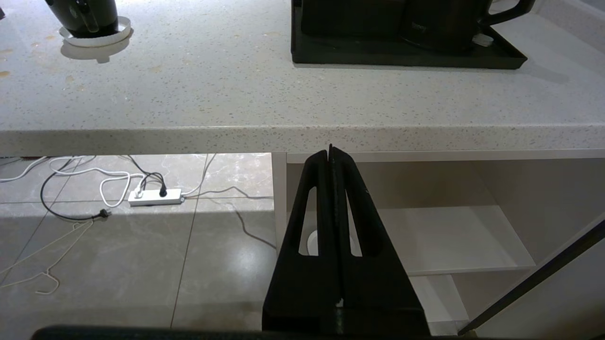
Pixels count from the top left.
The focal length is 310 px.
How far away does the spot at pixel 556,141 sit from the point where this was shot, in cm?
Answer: 38.1 cm
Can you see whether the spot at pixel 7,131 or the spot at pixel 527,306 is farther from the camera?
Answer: The spot at pixel 527,306
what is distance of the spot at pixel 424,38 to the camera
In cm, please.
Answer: 47.3 cm
